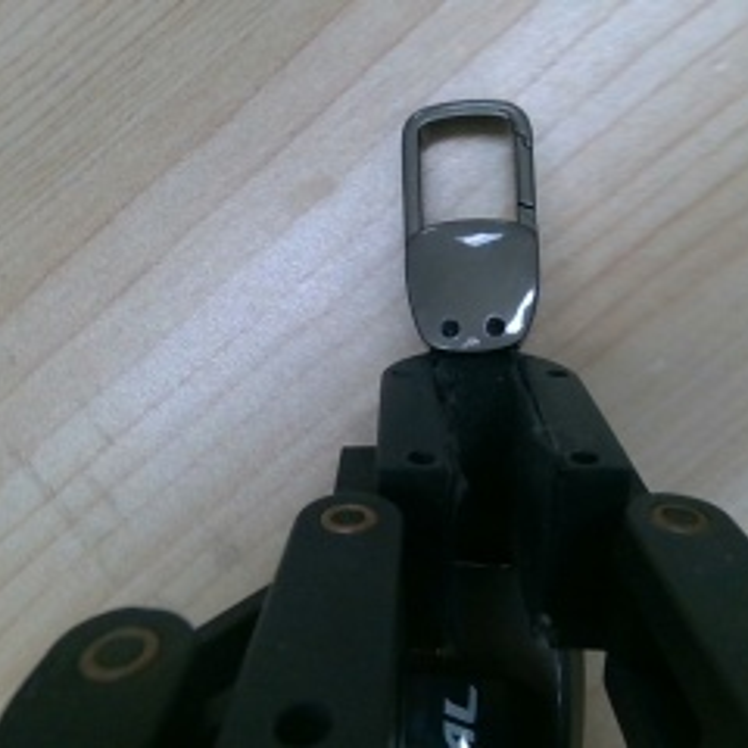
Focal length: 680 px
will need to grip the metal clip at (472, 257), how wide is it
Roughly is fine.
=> Probably around 2 centimetres.
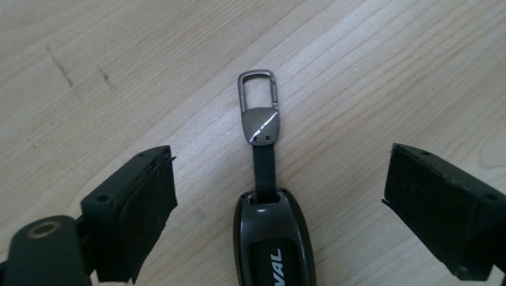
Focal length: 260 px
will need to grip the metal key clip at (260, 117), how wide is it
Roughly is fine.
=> Probably around 2 centimetres.
